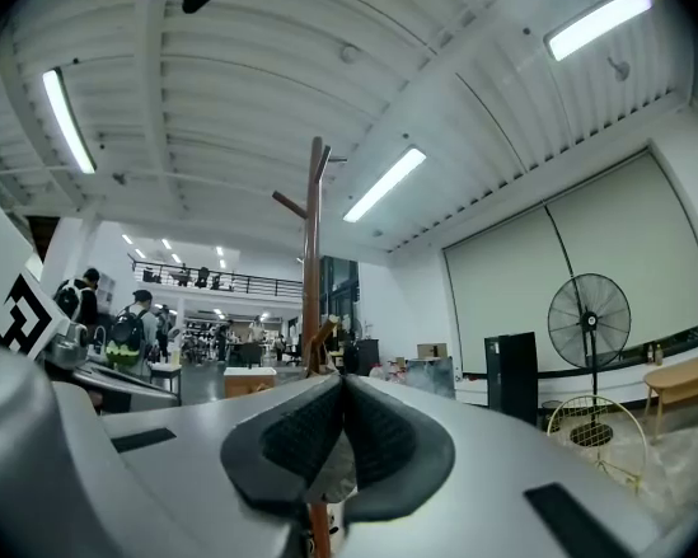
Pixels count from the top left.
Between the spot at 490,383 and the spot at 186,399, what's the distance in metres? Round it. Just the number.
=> 4.6
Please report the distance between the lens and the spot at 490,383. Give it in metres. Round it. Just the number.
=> 1.8
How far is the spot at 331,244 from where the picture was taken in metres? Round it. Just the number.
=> 3.8
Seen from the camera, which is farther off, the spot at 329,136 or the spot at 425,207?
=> spot at 425,207
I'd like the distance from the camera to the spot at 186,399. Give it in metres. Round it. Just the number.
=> 2.4
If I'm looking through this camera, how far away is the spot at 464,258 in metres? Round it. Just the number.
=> 3.2
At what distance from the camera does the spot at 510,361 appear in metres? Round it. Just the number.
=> 1.5
